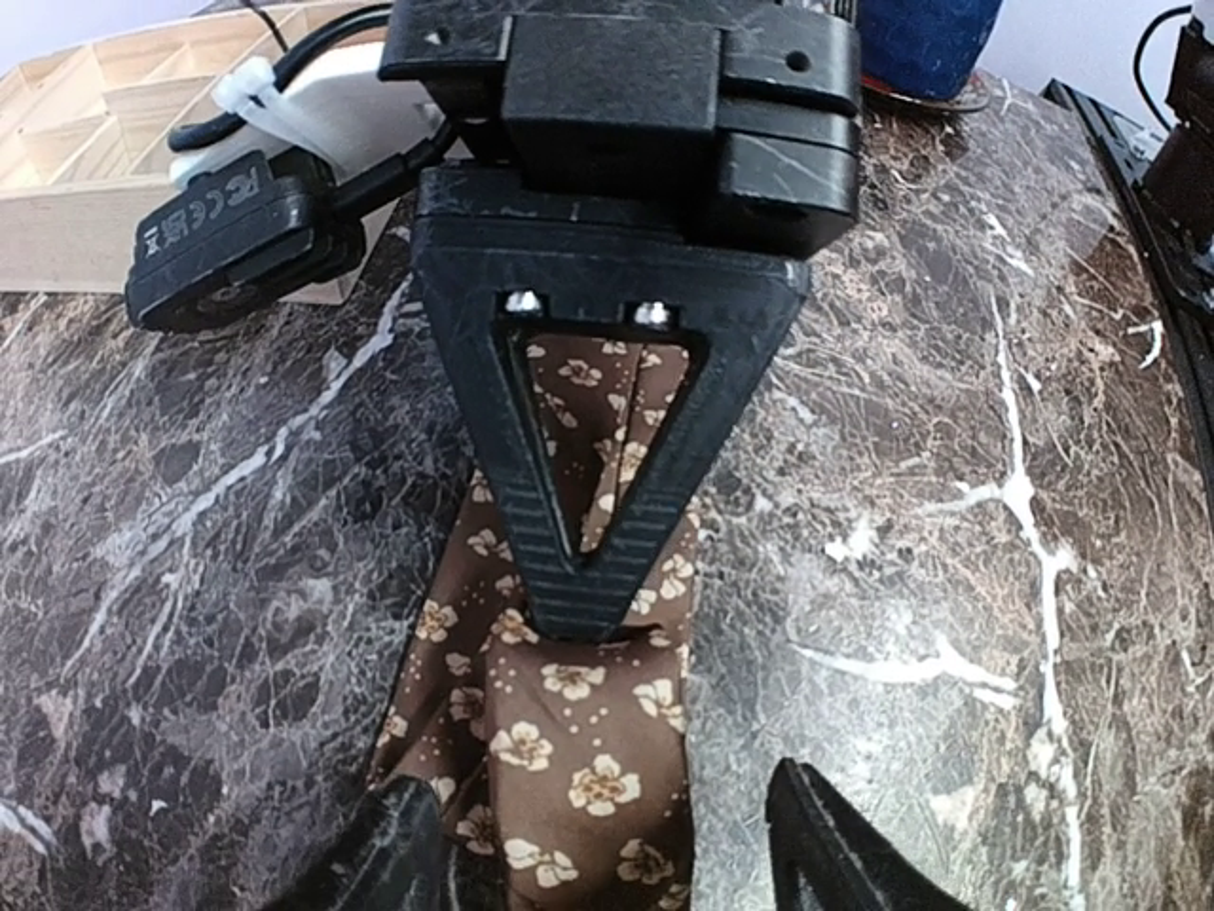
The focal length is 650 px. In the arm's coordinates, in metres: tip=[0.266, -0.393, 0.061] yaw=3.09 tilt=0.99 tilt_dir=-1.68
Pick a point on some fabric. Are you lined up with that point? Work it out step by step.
Fabric: pixel (545, 744)
Spot straight below the gripper: (600, 806)
Error right in the picture ≈ -0.011 m
Error up in the picture ≈ 0.011 m
Picture right, in the arm's axes = (cos(yaw), sin(yaw)) = (cos(3.09), sin(3.09)) = (-0.999, 0.052)
Picture up, in the arm's axes = (-sin(yaw), cos(yaw)) = (-0.052, -0.999)
Move = error right × picture right + error up × picture up = -0.011 × (-0.999, 0.052) + 0.011 × (-0.052, -0.999) = (0.010, -0.012) m
Target = tip + move = (0.266, -0.393) + (0.010, -0.012) = (0.276, -0.405) m
Length of the move = √(0.010² + (-0.012)²) = 0.016 m
Lined up (within 0.02 m)? 0.016 < 0.02, so yes
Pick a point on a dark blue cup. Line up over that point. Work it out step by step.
Dark blue cup: pixel (924, 46)
Spot straight below the gripper: (600, 806)
Error right in the picture ≈ 0.188 m
Error up in the picture ≈ 0.338 m
Picture right, in the arm's axes = (cos(yaw), sin(yaw)) = (cos(3.09), sin(3.09)) = (-0.999, 0.052)
Picture up, in the arm's axes = (-sin(yaw), cos(yaw)) = (-0.052, -0.999)
Move = error right × picture right + error up × picture up = 0.188 × (-0.999, 0.052) + 0.338 × (-0.052, -0.999) = (-0.205, -0.328) m
Target = tip + move = (0.266, -0.393) + (-0.205, -0.328) = (0.061, -0.721) m
Length of the move = √((-0.205)² + (-0.328)²) = 0.387 m
Lined up before moving (within 0.02 m)? 0.387 ≥ 0.02, so no
